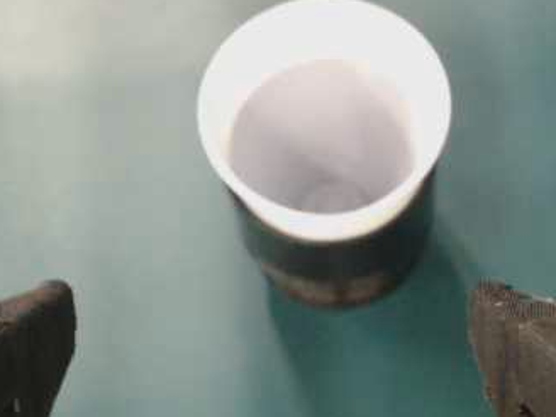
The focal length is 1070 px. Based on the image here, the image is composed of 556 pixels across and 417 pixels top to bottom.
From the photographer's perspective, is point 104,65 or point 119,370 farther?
point 104,65

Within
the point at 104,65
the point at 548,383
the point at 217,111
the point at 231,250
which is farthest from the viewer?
the point at 104,65

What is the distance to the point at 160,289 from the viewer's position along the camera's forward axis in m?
0.399

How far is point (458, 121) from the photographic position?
0.421m

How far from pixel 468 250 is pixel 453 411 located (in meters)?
0.063

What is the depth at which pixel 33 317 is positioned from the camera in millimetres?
108

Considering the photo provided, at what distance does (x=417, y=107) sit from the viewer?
348 mm

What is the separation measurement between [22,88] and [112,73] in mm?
38

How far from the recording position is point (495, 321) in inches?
4.34

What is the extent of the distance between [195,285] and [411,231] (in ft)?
0.290

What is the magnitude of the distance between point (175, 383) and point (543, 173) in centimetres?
16.0

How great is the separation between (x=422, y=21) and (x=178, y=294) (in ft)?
0.502

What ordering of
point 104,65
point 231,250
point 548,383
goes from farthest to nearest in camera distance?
point 104,65, point 231,250, point 548,383

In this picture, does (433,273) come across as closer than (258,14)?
Yes

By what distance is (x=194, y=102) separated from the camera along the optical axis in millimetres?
437

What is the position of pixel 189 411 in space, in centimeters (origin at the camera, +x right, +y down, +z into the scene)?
(-3.2, 7.2, 37.5)

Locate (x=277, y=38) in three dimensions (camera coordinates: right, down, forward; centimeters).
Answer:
(0.0, -5.7, 36.6)

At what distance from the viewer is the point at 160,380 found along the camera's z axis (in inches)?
15.04

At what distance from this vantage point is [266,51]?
0.368 metres

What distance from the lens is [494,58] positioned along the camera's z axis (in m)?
0.433

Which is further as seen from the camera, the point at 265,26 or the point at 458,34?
the point at 458,34

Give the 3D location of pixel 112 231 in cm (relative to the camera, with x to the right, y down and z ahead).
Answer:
(-6.4, 0.9, 41.3)
